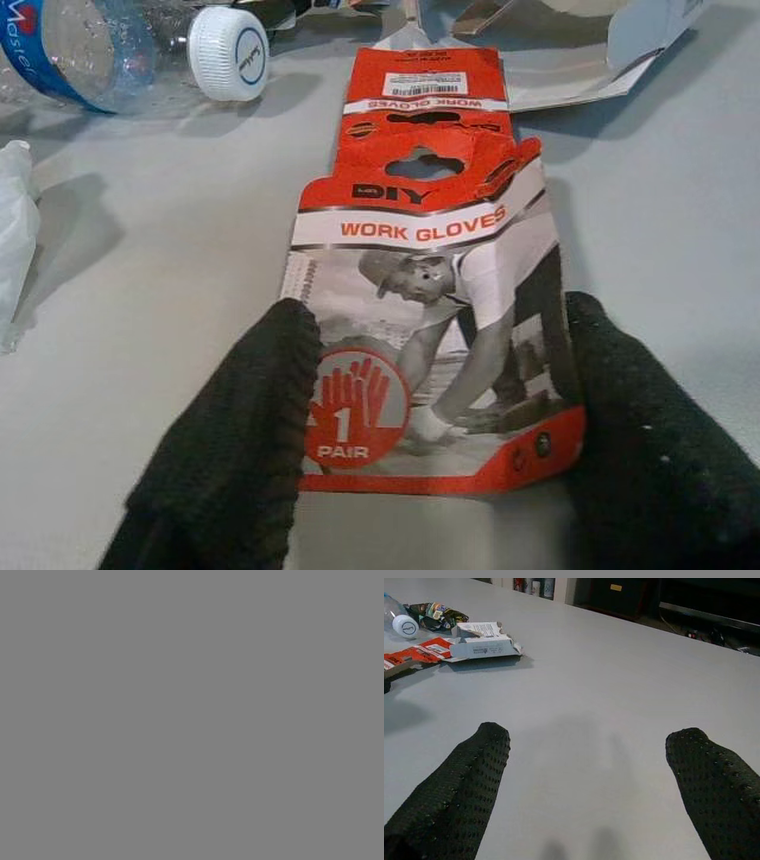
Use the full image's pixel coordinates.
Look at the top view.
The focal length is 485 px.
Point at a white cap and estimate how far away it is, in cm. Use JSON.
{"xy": [232, 54], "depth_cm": 15.7}
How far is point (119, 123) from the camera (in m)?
0.19
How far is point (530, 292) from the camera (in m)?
0.10
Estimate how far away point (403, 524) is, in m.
0.08
